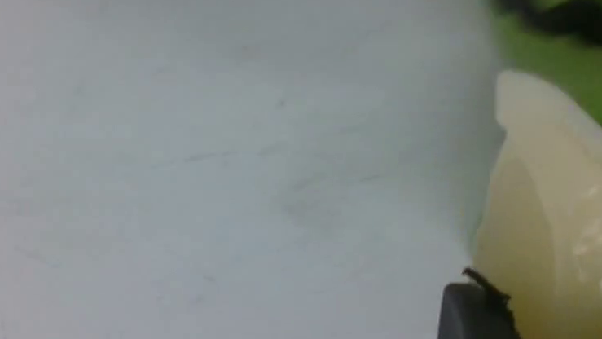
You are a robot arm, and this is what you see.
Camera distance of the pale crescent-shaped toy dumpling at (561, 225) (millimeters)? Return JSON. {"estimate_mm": 118}
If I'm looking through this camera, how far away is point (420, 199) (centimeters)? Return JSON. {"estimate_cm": 22.1}
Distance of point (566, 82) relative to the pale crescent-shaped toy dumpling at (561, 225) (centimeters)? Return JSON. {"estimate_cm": 6.1}
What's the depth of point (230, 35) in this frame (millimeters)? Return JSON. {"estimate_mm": 216}
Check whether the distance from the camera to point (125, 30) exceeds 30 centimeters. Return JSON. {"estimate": false}
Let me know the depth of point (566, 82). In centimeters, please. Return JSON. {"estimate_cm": 16.8}
